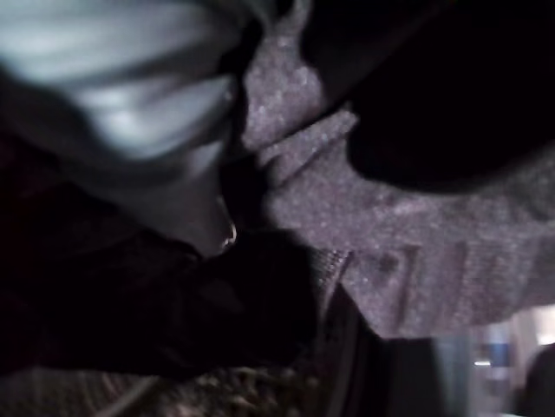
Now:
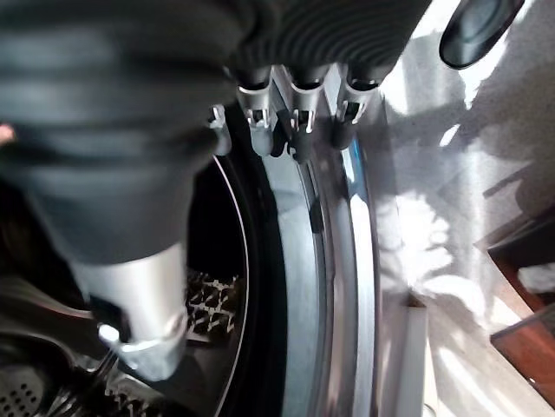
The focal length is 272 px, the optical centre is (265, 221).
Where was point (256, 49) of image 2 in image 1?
moved
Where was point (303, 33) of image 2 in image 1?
moved
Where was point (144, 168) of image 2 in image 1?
moved
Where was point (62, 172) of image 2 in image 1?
moved
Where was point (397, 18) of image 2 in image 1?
on the gripper
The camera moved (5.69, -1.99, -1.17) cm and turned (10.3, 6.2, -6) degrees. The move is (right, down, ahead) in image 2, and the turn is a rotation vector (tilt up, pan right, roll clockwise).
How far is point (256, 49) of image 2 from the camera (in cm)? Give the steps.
Same point in image 1: it moved, so can't triangulate
Estimated depth ≈ 6.8 cm
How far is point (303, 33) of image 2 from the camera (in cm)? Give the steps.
Same point in image 1: it moved, so can't triangulate
Estimated depth ≈ 6.5 cm
